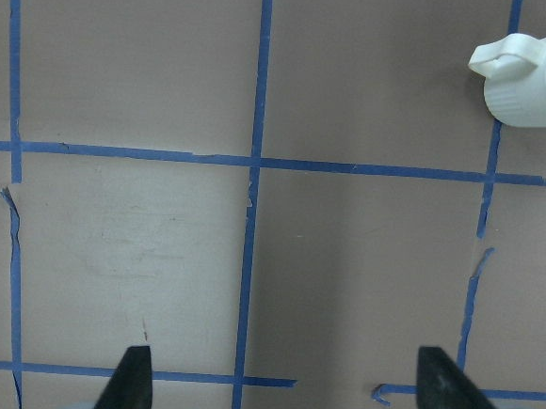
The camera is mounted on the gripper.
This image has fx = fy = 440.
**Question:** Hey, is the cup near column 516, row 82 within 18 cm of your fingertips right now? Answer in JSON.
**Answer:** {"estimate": false}

